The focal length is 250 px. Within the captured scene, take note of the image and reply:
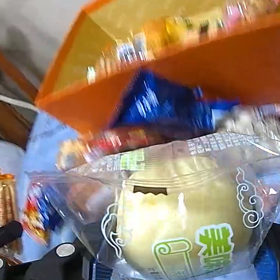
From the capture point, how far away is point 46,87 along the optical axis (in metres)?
0.342

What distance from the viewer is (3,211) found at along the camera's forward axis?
24.5 cm

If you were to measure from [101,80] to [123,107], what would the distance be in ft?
0.179

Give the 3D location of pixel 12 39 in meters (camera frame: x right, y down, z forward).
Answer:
(-0.419, -0.310, 0.690)

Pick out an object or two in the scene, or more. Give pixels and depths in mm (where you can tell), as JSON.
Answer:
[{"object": "clear-wrapped yellow bun", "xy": [179, 227]}, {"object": "orange box", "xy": [225, 70], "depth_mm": 199}]

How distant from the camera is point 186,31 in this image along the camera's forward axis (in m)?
0.304

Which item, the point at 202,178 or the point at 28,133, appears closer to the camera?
the point at 202,178

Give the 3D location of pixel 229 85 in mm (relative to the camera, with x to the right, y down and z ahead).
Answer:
(80, -50, 216)

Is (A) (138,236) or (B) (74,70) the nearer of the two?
(A) (138,236)

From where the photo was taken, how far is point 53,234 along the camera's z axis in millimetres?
366

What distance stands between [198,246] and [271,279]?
0.104 ft

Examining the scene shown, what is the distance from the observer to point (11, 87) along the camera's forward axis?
904 mm

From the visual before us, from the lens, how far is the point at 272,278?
0.233 ft

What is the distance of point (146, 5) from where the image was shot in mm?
380

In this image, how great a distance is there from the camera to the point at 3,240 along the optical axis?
21.9 cm

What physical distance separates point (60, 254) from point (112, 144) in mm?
174

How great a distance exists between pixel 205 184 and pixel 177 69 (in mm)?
149
